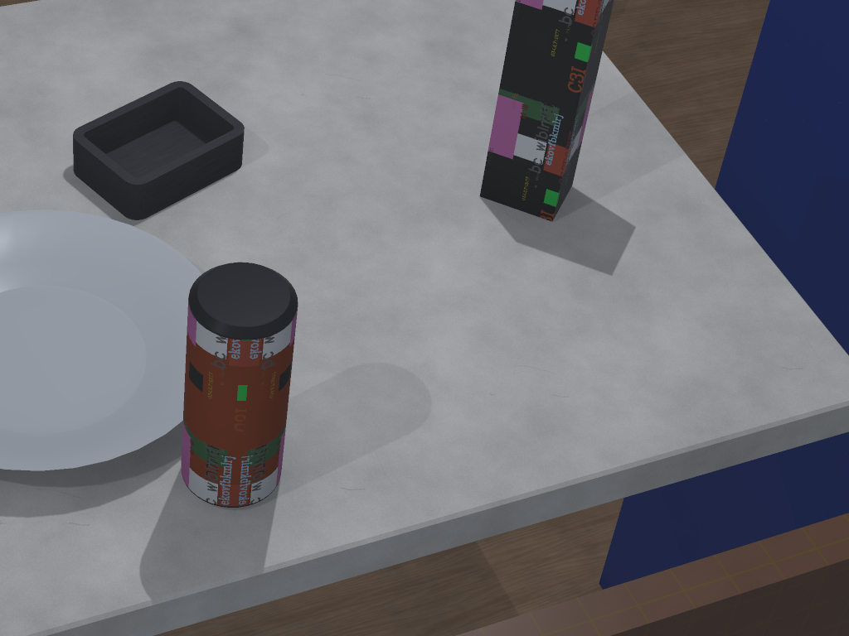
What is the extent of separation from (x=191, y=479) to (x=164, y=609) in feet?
0.235

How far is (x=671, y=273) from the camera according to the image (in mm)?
1184

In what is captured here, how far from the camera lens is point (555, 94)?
1141 mm

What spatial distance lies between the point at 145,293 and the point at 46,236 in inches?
2.73

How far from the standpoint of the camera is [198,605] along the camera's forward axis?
3.223 ft

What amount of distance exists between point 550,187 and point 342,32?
221 mm

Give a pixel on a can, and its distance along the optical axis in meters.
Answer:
[237,383], 0.941 meters

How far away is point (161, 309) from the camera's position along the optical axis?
109.6cm

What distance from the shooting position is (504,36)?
1.339 m

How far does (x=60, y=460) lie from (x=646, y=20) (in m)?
2.152

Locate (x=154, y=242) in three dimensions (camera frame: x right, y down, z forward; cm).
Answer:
(-15.6, -4.4, 111.6)

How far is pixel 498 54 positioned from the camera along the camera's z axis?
1323 mm

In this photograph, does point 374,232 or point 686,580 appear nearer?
point 686,580

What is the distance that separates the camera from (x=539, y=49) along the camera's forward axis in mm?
1124

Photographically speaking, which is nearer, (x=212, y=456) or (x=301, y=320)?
(x=212, y=456)

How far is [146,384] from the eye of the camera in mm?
1060

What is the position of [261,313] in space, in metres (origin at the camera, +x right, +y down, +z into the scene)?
(-0.078, -0.002, 0.928)

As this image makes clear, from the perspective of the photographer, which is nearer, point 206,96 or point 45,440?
point 45,440
